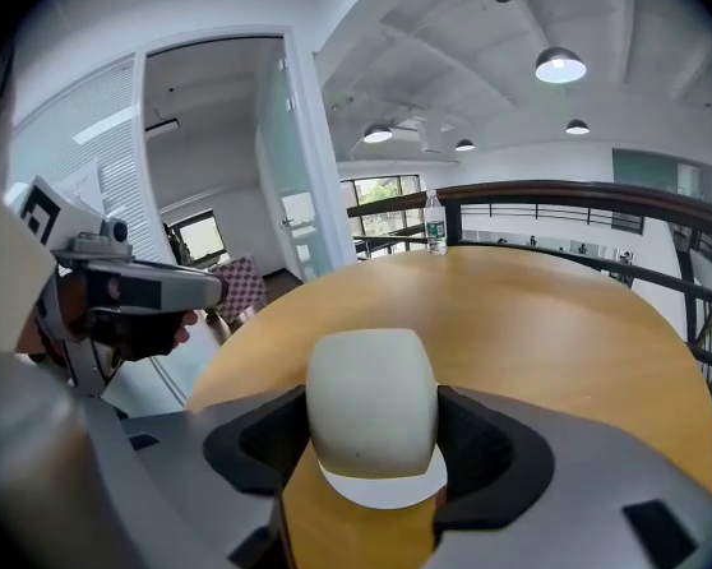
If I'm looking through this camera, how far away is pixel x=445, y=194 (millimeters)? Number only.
693
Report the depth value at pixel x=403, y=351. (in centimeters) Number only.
7.8
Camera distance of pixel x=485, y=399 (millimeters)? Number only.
57
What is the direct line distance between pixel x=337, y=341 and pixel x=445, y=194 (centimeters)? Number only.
81.1
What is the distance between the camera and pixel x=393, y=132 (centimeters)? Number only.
344.0
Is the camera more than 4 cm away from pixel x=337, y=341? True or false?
true
